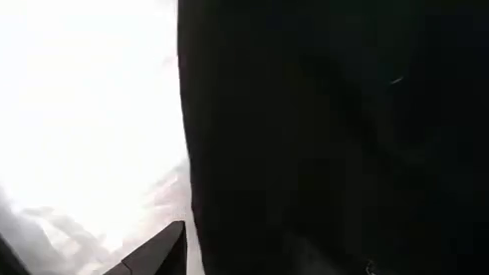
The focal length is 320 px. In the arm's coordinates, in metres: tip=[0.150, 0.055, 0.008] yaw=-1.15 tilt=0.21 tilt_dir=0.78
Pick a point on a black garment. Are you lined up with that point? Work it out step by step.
Black garment: pixel (352, 102)
Going straight down, the gripper lands at: (234, 225)
Offset right in the image ≈ 0.041 m
Offset up in the image ≈ 0.046 m
Image right, in the arm's axes = (cos(yaw), sin(yaw)) = (cos(-1.15), sin(-1.15)) = (0.408, -0.913)
Image up, in the arm's axes = (-sin(yaw), cos(yaw)) = (0.913, 0.408)
Move = offset right * image right + offset up * image up = 0.041 * (0.408, -0.913) + 0.046 * (0.913, 0.408) = (0.059, -0.019) m
Target = tip + move = (0.150, 0.055) + (0.059, -0.019) = (0.209, 0.036) m
Distance to move = sqrt(0.059^2 + (-0.019)^2) = 0.062 m
Lined up (within 0.02 m)? 0.062 >= 0.02, so no
